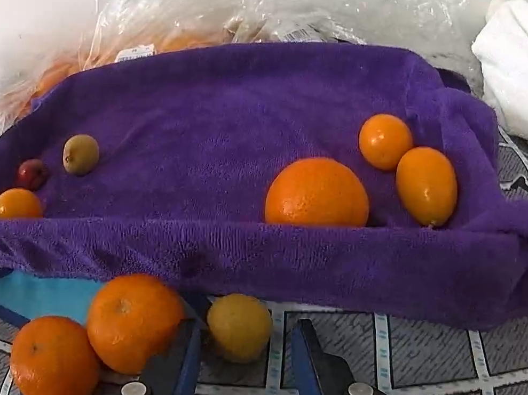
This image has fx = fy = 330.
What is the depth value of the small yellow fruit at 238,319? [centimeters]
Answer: 10.9cm.
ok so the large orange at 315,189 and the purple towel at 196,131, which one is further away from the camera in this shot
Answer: The purple towel.
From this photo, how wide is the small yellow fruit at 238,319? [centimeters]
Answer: 2.2cm.
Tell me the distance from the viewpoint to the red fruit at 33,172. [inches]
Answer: 7.7in.
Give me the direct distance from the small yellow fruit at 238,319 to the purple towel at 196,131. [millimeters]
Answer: 151mm.
